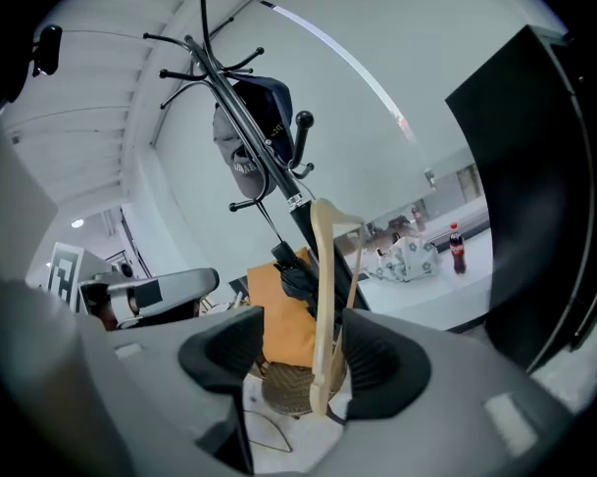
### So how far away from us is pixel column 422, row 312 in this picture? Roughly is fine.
47 centimetres.

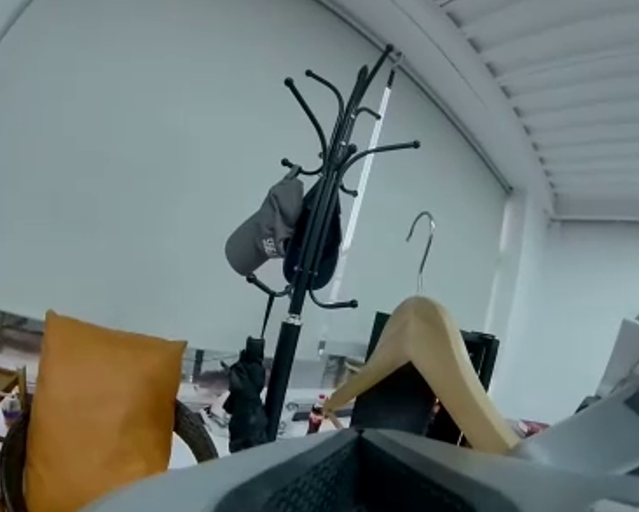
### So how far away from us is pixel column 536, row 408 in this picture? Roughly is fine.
203 centimetres.

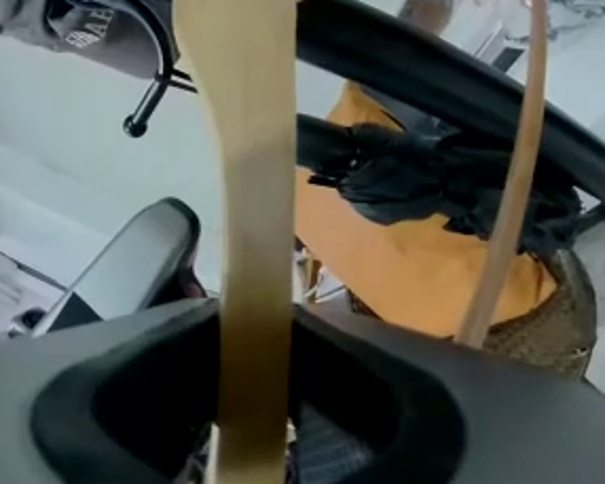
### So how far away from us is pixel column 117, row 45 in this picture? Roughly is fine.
24 centimetres.

